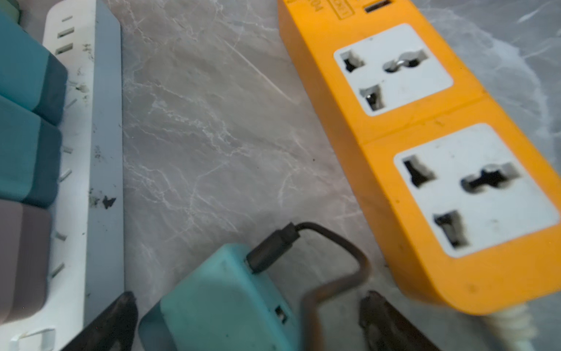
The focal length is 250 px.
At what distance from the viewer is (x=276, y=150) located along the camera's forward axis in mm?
131

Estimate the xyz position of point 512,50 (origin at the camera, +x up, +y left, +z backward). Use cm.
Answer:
(5.9, -11.5, -13.8)

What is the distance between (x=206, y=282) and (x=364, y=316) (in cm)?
6.3

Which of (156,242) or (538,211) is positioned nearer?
(538,211)

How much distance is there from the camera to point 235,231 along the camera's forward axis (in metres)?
0.119

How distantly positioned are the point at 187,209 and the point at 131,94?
0.089 meters

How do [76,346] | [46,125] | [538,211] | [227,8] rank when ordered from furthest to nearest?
[227,8] → [46,125] → [538,211] → [76,346]

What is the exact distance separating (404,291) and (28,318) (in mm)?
148

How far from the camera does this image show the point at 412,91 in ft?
0.329

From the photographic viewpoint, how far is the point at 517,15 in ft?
0.474

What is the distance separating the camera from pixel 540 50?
13.7 cm

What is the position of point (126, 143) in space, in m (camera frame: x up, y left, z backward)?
(0.018, 0.095, -0.140)

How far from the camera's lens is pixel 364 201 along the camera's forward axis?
111mm

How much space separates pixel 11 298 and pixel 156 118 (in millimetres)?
101

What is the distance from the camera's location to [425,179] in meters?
0.092

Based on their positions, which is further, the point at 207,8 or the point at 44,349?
the point at 207,8

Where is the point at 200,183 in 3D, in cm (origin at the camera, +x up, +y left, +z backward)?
(-0.4, 4.3, -12.8)

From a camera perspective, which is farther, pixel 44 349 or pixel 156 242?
pixel 156 242

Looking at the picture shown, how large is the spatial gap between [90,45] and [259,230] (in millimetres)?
145

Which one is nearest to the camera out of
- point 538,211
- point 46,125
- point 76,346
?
point 76,346

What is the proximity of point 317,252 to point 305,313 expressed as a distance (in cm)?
2.3

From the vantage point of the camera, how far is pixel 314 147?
130mm

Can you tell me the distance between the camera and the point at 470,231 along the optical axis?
0.274ft
